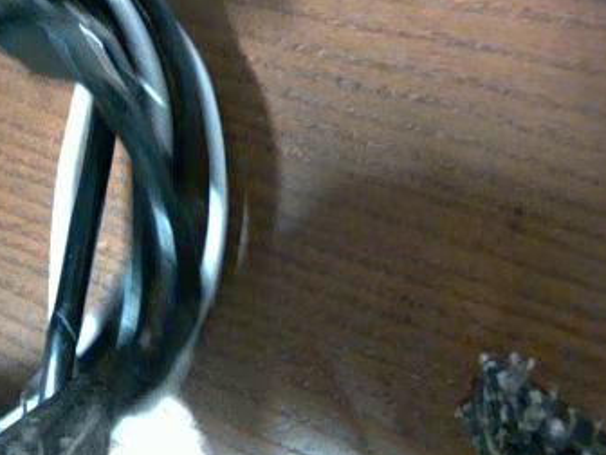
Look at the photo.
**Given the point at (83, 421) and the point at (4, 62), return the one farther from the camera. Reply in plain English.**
Looking at the point at (83, 421) and the point at (4, 62), the one further back is the point at (4, 62).

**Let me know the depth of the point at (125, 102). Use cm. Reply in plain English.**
The point at (125, 102) has a depth from the camera of 9.3 centimetres.

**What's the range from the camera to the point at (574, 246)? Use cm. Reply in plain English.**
The depth of the point at (574, 246) is 9.4 centimetres.

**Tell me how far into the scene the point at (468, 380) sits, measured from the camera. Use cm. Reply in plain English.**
From where the picture was taken, the point at (468, 380) is about 9.8 centimetres away.

